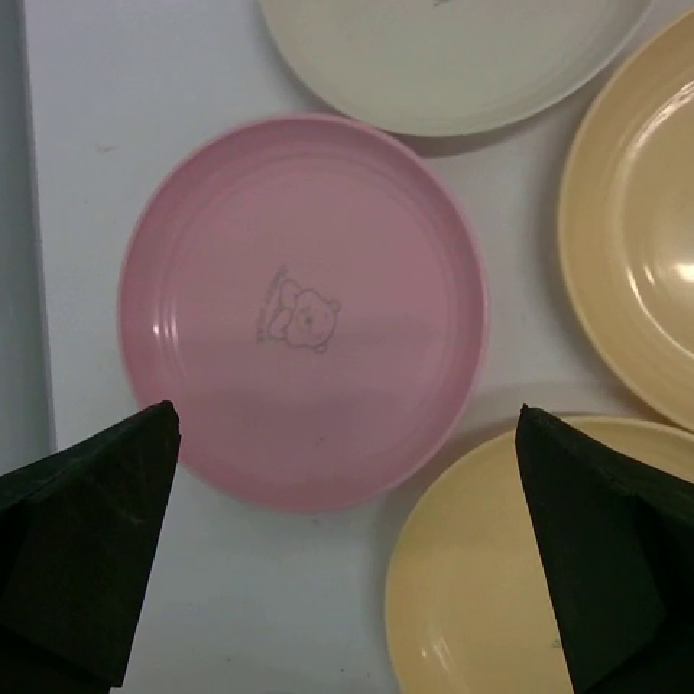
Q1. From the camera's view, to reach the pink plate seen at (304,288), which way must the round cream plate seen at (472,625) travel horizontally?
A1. left

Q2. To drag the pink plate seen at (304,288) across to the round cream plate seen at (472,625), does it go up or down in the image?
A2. down

